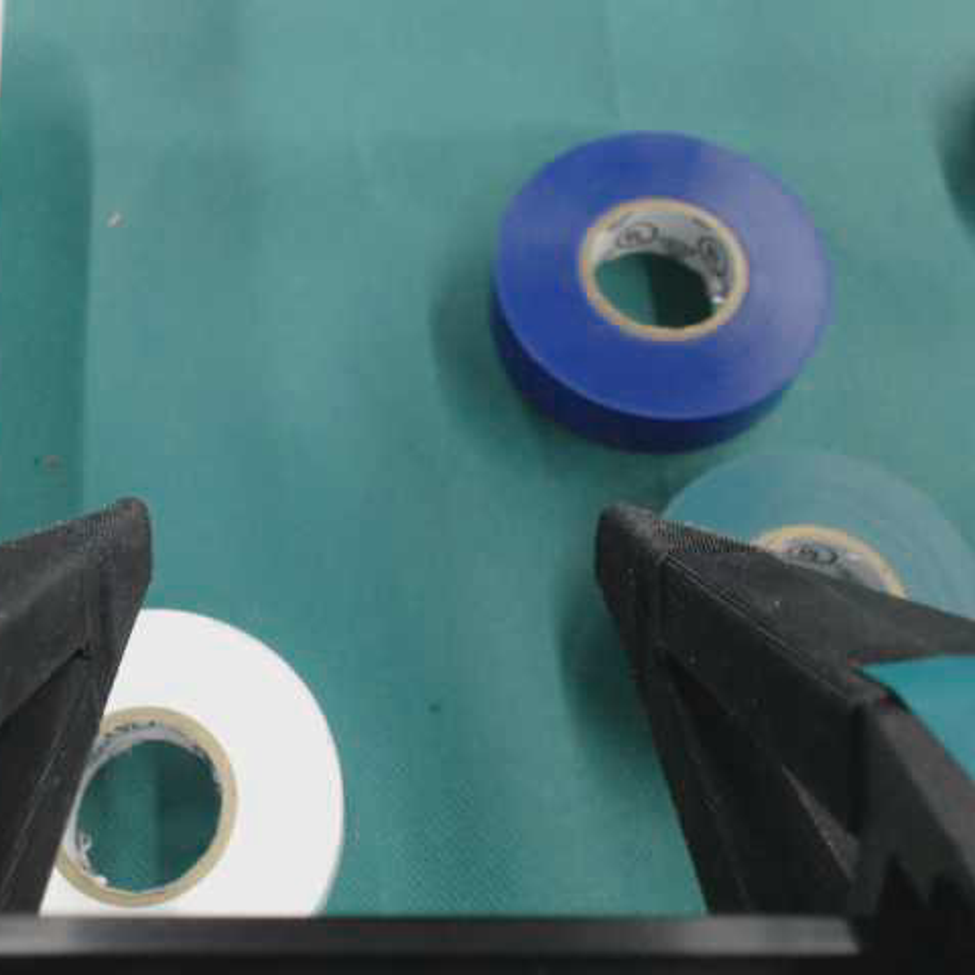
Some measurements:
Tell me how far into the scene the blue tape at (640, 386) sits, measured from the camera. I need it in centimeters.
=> Estimated at 27.5 centimeters.
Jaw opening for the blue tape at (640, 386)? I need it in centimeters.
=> 7.3 centimeters, roughly.
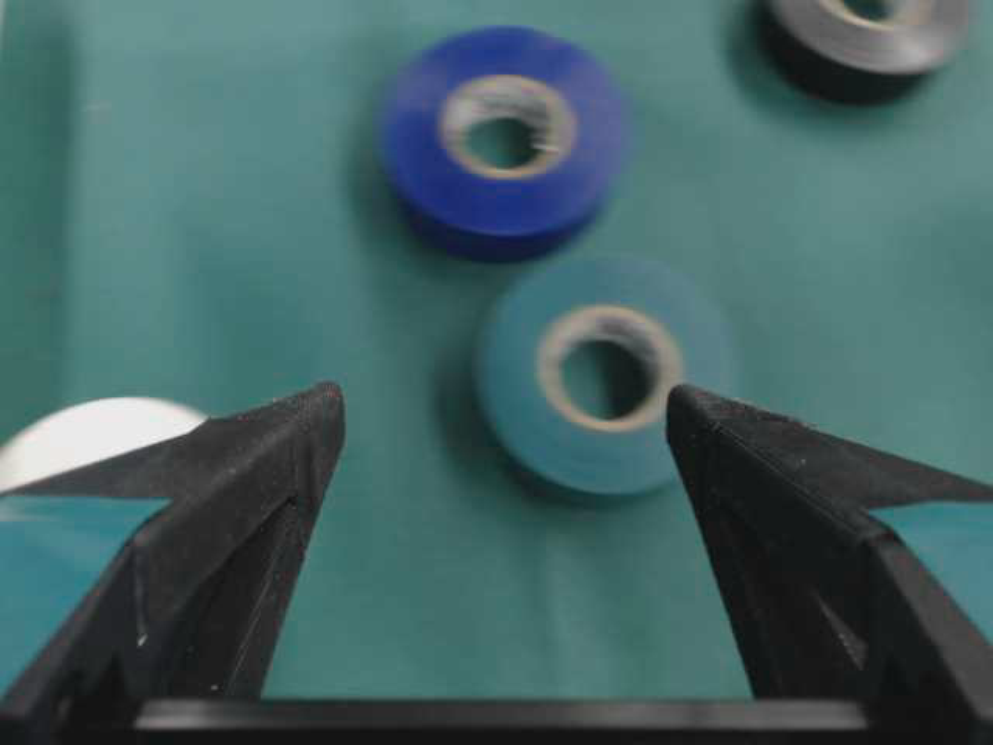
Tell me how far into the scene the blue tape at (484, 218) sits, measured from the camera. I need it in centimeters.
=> Estimated at 28.6 centimeters.
